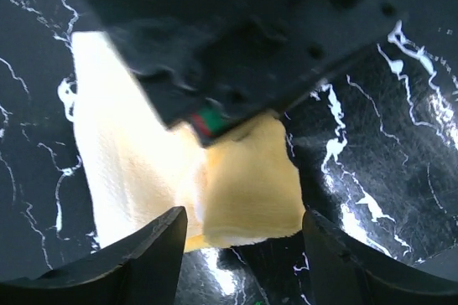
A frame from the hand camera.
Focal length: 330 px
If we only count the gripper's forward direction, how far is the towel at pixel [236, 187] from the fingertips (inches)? 0.5 in
